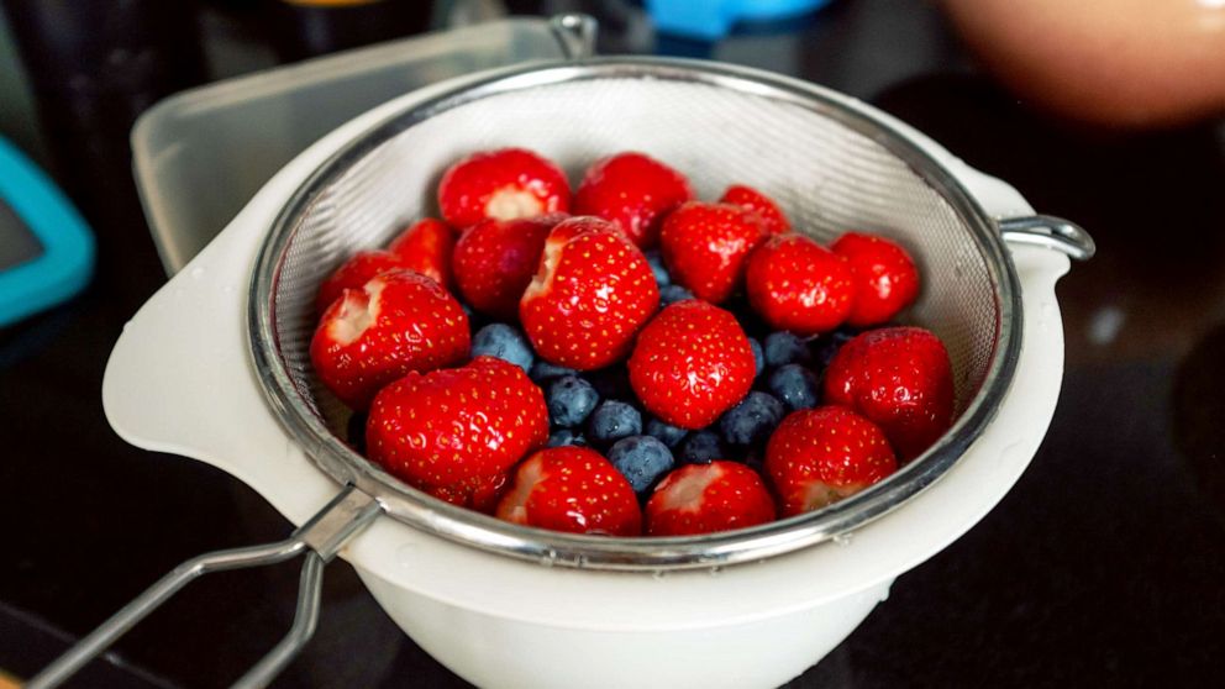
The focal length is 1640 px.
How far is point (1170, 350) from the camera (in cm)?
52.6
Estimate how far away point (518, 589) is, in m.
0.34
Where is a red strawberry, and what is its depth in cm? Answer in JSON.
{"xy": [457, 429], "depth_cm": 37.8}
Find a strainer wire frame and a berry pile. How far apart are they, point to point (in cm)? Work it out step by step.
Strainer wire frame: at (599, 545), depth ≈ 34.5 cm
Berry pile: at (626, 351), depth ≈ 42.5 cm
Gap across the image ≈ 4.1 cm
Depth gap = 42.5 - 34.5 = 8.0 cm
Distance = √(gap across the image² + depth gap²) = √(4.1² + 8.0²) = 9.0 cm
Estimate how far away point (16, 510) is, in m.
0.46
